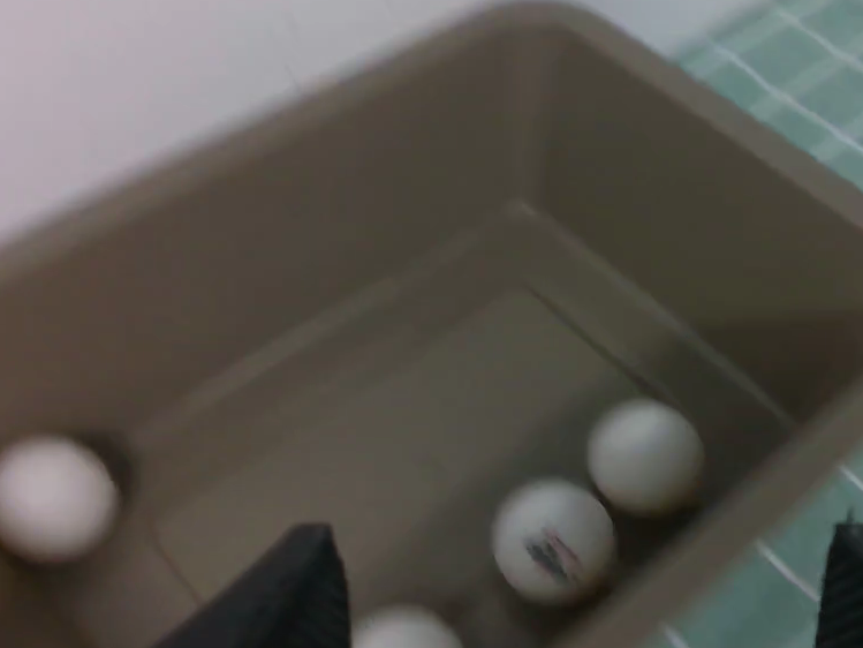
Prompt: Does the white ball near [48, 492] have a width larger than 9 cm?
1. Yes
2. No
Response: 2. No

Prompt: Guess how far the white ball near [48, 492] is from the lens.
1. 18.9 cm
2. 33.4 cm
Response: 2. 33.4 cm

